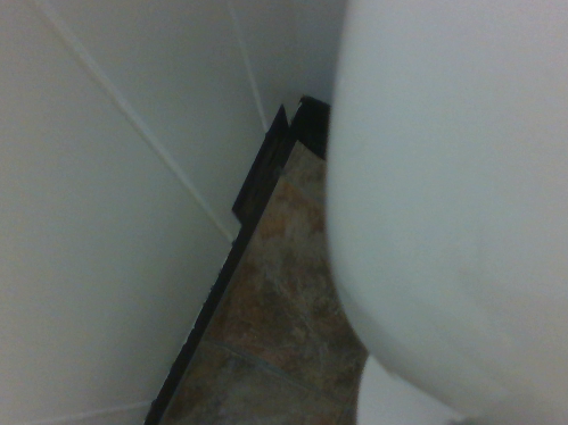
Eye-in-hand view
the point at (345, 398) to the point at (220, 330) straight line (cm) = 16.1
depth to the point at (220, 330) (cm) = 78.2
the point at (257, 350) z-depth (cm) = 78.9
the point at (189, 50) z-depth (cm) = 40.8
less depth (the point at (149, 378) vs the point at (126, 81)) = point at (126, 81)
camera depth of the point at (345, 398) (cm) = 78.6
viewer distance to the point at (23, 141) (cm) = 28.7
